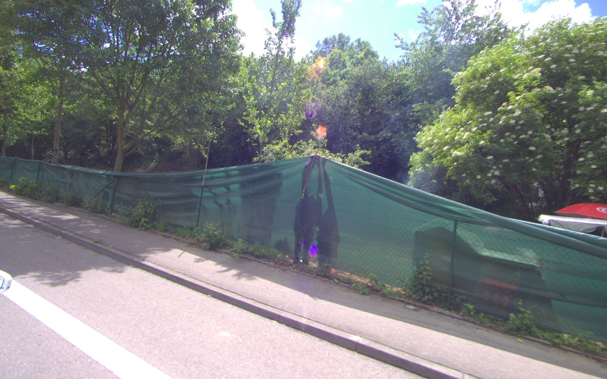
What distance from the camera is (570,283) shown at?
13.2ft

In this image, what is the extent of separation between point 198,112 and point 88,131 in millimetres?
26481

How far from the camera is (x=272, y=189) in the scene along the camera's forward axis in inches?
256

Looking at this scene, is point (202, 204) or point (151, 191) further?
point (151, 191)

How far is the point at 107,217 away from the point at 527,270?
10.4 m

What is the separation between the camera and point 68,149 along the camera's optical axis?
26.4m

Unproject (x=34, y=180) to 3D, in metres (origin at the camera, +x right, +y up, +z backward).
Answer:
(-10.31, 0.64, -11.89)

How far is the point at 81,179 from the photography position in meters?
10.5

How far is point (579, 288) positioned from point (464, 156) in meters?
4.51

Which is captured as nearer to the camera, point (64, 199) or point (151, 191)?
point (151, 191)

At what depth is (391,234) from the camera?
5.17 meters

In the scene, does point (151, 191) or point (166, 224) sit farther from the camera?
point (151, 191)

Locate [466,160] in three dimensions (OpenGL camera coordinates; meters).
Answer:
(4.15, 0.93, -8.01)

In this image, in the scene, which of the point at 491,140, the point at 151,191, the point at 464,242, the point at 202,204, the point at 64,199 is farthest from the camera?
the point at 64,199

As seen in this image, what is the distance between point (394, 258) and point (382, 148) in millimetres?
14426

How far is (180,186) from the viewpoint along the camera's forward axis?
26.0 ft

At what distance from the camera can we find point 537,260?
164 inches

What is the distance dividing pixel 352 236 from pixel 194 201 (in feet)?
13.9

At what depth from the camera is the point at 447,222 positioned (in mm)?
4729

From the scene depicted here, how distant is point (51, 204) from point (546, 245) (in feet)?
45.3

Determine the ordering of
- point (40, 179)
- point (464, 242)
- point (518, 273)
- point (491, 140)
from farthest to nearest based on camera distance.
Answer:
point (40, 179) > point (491, 140) > point (464, 242) > point (518, 273)

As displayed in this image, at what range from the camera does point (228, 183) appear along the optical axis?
7.00 metres

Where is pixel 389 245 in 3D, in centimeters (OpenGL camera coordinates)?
(140, -75, -517)
